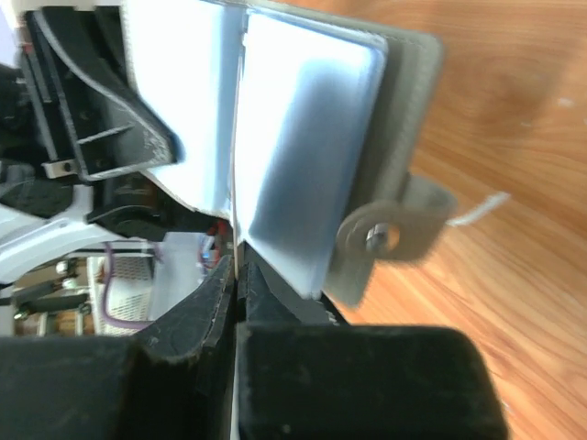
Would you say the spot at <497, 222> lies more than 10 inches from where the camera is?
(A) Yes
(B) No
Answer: B
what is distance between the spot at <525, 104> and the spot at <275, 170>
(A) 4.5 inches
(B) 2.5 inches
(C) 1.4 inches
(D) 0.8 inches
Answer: A
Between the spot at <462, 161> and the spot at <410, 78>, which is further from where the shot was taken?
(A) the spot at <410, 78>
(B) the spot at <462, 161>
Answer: B
